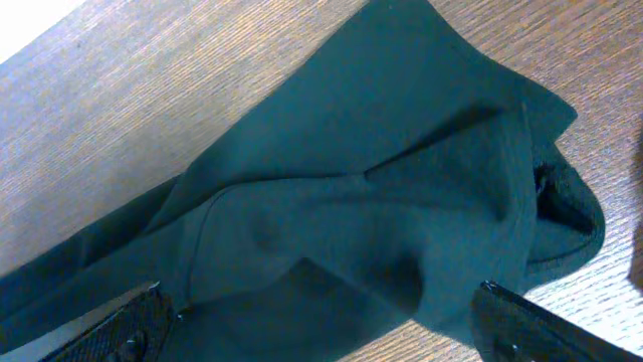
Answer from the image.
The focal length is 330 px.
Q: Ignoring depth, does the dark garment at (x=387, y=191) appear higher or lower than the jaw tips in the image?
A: higher
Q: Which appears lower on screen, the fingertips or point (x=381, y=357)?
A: point (x=381, y=357)
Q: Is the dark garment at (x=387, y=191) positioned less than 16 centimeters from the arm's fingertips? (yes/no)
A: yes
